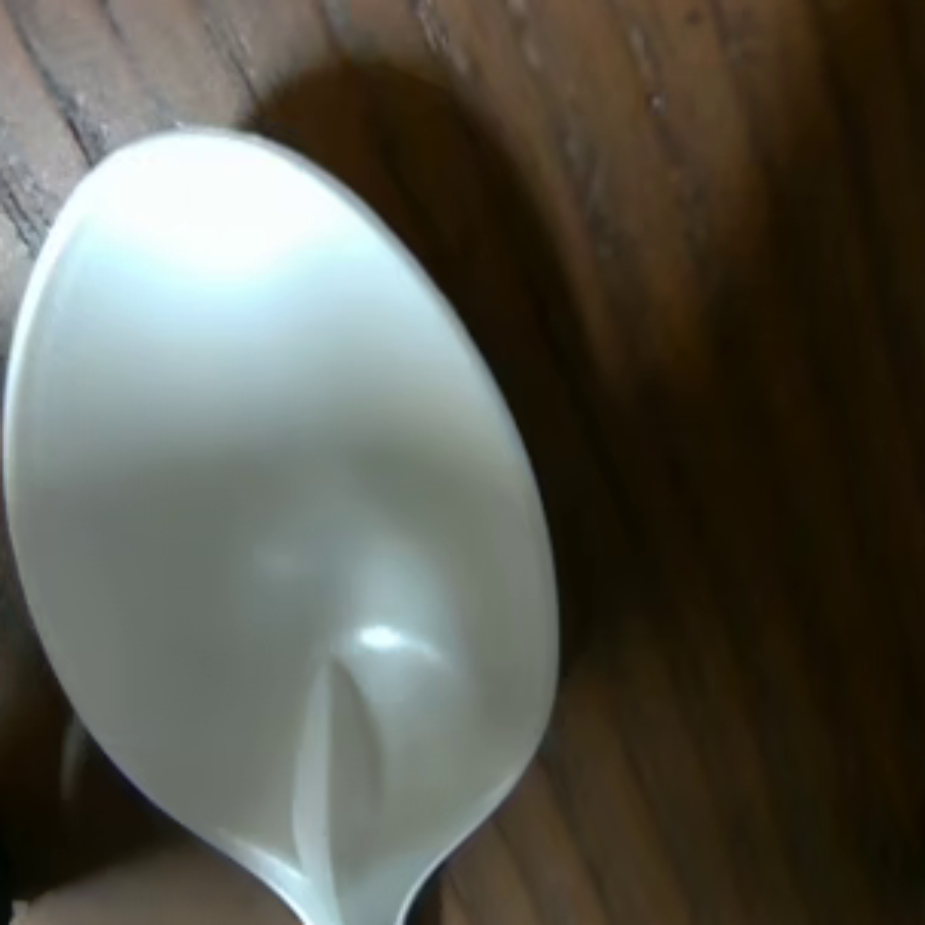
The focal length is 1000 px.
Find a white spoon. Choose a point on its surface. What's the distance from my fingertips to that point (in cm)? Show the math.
Where the fingertips would meet: pixel (447, 871), depth ≈ 9.5 cm
White spoon: pixel (276, 514), depth ≈ 7.5 cm
Ahead = object depth − fingertip depth = 7.5 − 9.5 = -2.0 cm
Right of the fingertips ≈ -1.3 cm
Down from the fingertips ≈ -3.4 cm
Total distance = √(ahead² + right² + down²) = √((-2.0)² + (-1.3)² + (-3.4)²) = 4.2 cm
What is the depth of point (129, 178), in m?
0.064
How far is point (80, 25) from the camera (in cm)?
6.4
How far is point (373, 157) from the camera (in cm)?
6.7
